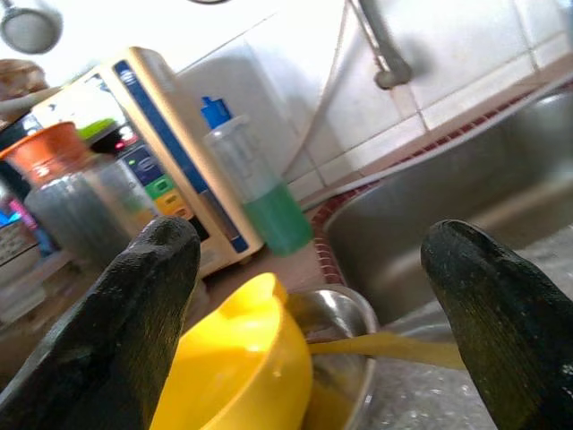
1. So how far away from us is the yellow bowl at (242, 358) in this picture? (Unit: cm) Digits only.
22.6
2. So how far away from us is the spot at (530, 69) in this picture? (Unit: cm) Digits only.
56.5
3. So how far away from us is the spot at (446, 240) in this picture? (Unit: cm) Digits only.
9.0
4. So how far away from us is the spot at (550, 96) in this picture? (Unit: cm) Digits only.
47.4
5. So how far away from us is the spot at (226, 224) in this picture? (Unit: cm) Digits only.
42.8
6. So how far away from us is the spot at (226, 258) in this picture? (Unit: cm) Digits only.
43.9
